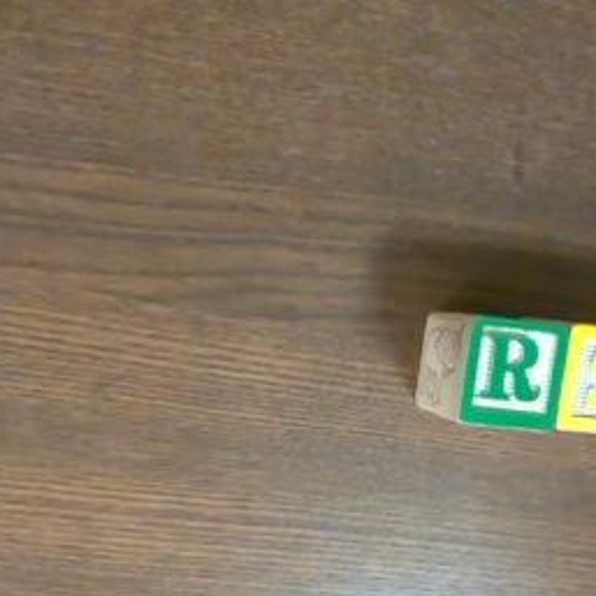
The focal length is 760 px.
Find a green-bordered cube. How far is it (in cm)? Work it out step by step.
Pixel: (492, 372)
Edges: (420, 365), (560, 378)
Size in the image = √((560 − 420)² + (378 − 365)²) = 141 px
Real size ≈ 4.0 cm
Distance = focal length × real size / size in the image = 760 × 4.0 / 141 = 21.6 cm
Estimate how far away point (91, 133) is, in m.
0.206
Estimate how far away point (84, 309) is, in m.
0.211
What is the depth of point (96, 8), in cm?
20.2
